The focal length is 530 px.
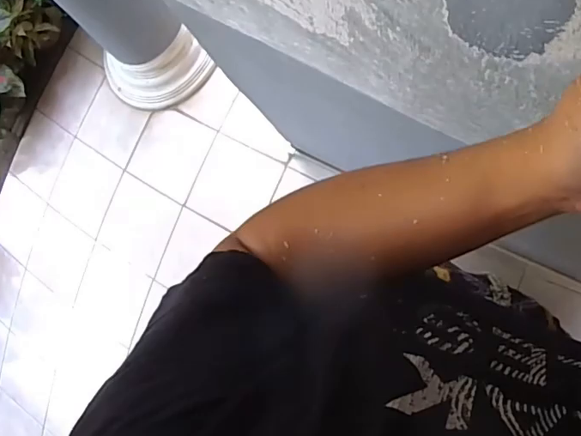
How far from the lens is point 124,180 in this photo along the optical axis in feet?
6.35

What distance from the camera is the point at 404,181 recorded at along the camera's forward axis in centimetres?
28.4

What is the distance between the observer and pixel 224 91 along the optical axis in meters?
1.88

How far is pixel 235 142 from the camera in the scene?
6.052ft

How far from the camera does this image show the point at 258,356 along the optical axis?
25.7 centimetres

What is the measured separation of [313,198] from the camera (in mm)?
333

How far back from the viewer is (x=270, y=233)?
13.42 inches

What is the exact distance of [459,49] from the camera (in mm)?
409

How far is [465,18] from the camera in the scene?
356 mm
